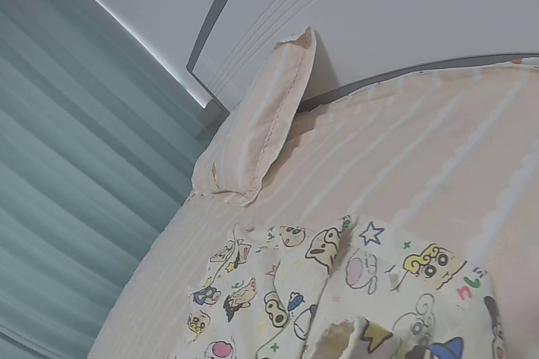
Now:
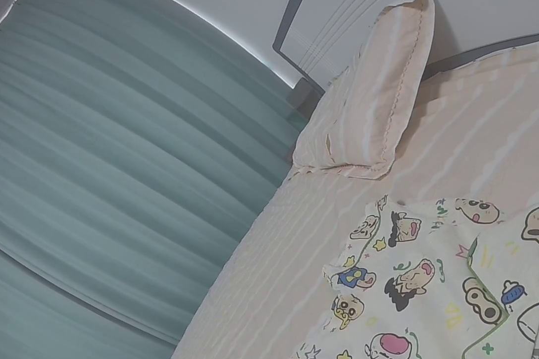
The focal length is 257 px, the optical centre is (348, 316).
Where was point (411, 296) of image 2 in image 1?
[237, 309]
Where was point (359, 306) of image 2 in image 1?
[207, 320]
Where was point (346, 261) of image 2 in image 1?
[206, 282]
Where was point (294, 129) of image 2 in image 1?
[202, 148]
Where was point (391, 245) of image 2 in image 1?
[235, 266]
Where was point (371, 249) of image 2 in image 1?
[223, 270]
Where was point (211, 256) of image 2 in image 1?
[113, 277]
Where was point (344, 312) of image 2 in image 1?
[196, 326]
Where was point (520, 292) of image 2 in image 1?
[300, 300]
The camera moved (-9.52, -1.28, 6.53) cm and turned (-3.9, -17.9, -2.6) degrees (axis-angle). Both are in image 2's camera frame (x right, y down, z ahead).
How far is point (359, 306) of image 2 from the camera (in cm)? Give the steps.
In image 1: (207, 320)
Lens distortion: too large to triangulate
Depth: about 29.4 cm
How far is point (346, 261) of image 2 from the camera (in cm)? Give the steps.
In image 1: (206, 282)
Lens distortion: too large to triangulate
Depth: about 35.6 cm
